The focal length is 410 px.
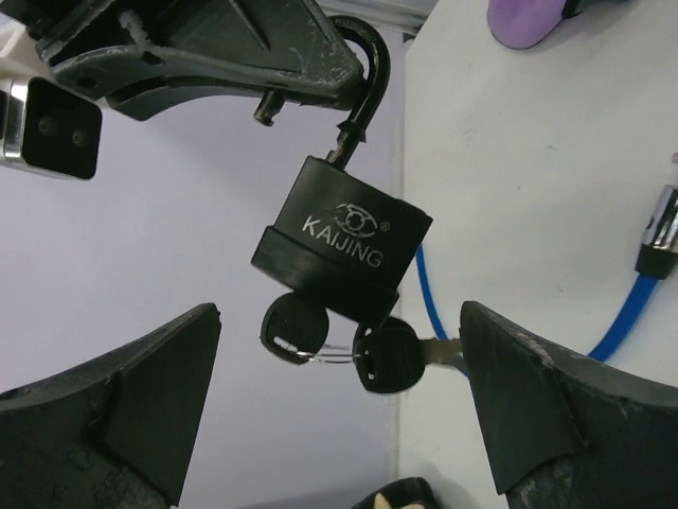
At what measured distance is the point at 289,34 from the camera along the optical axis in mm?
150

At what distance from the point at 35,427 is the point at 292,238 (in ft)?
0.34

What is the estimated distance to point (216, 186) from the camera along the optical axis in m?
0.71

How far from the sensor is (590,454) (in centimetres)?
7.0

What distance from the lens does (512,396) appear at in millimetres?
102

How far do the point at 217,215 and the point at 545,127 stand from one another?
51.0cm

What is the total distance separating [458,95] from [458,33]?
99mm

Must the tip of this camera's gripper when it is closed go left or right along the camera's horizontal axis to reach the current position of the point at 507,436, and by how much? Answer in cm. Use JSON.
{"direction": "right", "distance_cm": 4.4}

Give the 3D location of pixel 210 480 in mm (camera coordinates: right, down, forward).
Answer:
(-212, 355, 641)

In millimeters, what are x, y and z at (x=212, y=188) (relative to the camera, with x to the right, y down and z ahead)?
(-227, -112, 704)

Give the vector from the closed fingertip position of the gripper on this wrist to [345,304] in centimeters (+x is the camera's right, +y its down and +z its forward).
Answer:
(0.3, 0.0, 0.6)

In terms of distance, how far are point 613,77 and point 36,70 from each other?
393 millimetres

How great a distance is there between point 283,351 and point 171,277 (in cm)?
56.0

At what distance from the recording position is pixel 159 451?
0.325 ft

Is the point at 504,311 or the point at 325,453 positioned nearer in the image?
the point at 504,311

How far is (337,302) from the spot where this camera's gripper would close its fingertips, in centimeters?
0.6

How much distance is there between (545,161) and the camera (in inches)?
15.99

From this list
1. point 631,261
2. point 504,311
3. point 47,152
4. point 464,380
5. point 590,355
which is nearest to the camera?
point 47,152

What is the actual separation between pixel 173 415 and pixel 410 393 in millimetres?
621

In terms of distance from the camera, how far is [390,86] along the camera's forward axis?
81.4 centimetres

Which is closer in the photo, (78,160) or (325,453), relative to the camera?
(78,160)

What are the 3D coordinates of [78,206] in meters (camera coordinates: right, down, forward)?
(-0.418, -0.074, 0.642)

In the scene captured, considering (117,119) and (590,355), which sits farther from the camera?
(117,119)

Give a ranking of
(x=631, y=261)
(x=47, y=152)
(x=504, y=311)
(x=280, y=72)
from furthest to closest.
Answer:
1. (x=504, y=311)
2. (x=631, y=261)
3. (x=47, y=152)
4. (x=280, y=72)

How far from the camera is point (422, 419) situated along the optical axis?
0.63 meters

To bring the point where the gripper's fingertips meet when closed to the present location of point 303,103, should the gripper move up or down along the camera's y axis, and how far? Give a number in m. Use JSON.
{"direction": "up", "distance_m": 0.079}

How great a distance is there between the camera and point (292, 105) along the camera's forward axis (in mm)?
762
